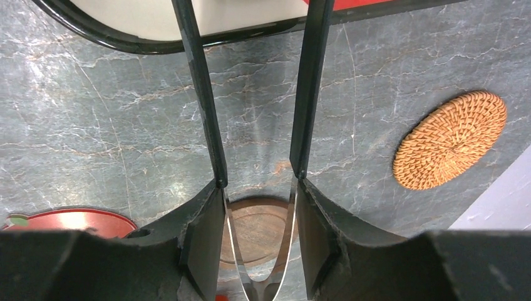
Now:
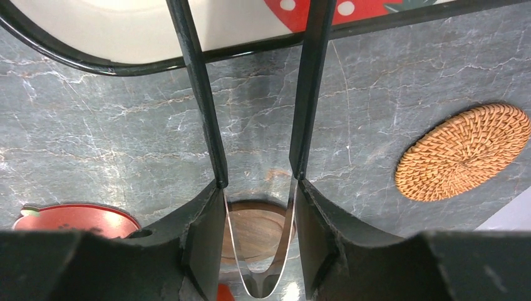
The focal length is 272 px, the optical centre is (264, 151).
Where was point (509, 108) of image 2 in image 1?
[490, 95]
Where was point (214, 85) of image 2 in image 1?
[231, 71]
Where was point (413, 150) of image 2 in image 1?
[410, 137]
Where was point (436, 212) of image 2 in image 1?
[426, 202]
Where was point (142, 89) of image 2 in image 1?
[159, 74]
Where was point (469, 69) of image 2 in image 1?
[458, 58]
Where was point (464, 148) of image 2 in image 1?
[454, 134]
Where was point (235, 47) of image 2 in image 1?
[263, 27]
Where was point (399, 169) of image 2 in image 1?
[397, 157]
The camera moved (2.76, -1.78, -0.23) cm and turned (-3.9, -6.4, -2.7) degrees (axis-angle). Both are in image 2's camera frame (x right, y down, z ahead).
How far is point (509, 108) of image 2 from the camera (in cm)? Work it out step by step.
In image 1: (490, 95)
Lens distortion: small
Corrected for the turn = (490, 95) rotated by (3.9, 6.4, 2.7) degrees = (555, 81)
Parallax in x = 555 - 509 = 46 px
Pixels from centre = 555 - 264 = 291 px
Depth = (focal length * move right - pixels from centre * move ahead) / parallax = (272 * 2.76 - 291 * (-0.23)) / 46 = (750.72 - (-66.93)) / 46 = 817.65 / 46 = 17.8 cm
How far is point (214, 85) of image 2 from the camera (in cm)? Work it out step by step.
In image 1: (231, 71)
Lens distortion: small
Corrected for the turn = (231, 71) rotated by (3.9, 6.4, 2.7) degrees = (265, 50)
Parallax in x = 265 - 214 = 51 px
Pixels from centre = 265 - 264 = 1 px
Depth = (focal length * move right - pixels from centre * move ahead) / parallax = (272 * 2.76 - 1 * (-0.23)) / 51 = (750.72 - (-0.23)) / 51 = 750.95 / 51 = 14.7 cm
